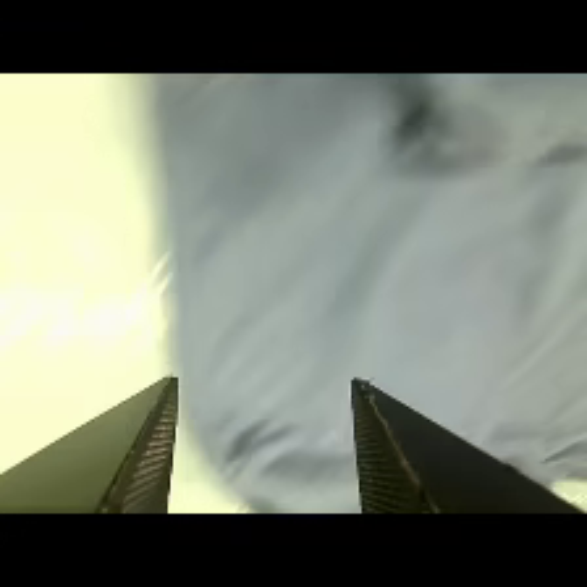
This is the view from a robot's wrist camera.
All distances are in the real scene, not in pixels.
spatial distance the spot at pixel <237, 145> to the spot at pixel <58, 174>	5.8cm
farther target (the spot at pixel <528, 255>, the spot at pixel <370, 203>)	the spot at pixel <528, 255>
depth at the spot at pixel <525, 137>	25.0cm
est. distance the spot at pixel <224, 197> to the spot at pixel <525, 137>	12.5cm
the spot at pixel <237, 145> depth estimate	21.1cm
